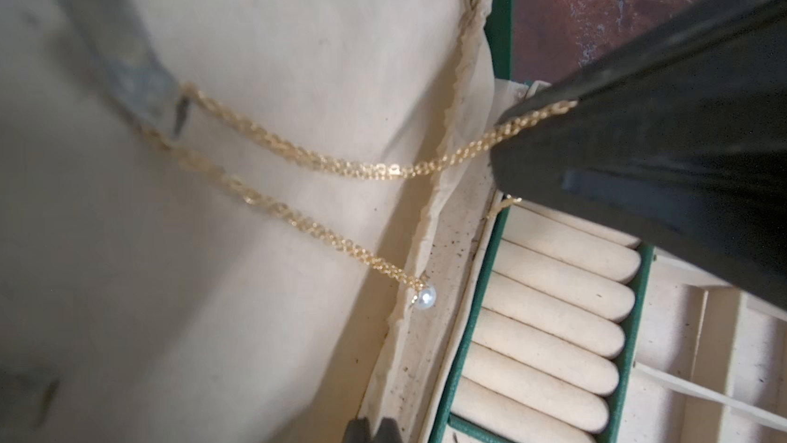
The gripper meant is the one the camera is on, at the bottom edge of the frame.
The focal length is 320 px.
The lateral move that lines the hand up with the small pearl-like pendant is 2.6 centimeters to the right.
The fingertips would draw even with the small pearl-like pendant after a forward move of 5.4 centimeters.
